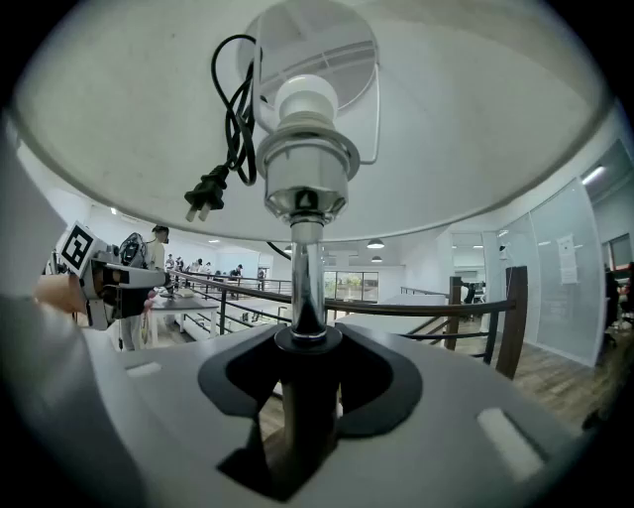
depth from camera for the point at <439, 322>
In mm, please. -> About 1854 mm
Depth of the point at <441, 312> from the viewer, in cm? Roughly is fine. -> About 81 cm
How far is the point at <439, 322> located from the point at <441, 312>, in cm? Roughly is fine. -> About 166 cm
